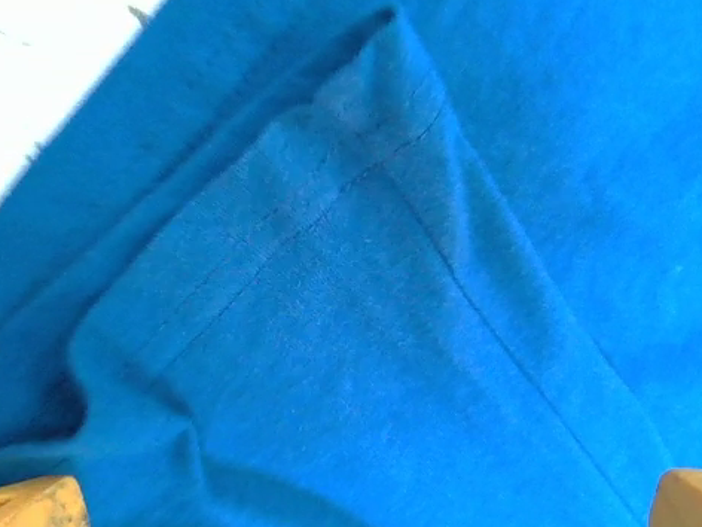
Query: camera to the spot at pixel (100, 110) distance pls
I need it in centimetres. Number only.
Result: 9.8
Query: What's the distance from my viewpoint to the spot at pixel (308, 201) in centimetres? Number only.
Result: 11.2
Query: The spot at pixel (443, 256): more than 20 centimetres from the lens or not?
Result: No
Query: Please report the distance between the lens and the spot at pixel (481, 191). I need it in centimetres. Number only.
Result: 12.5
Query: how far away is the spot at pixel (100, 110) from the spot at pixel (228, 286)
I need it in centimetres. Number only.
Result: 3.7
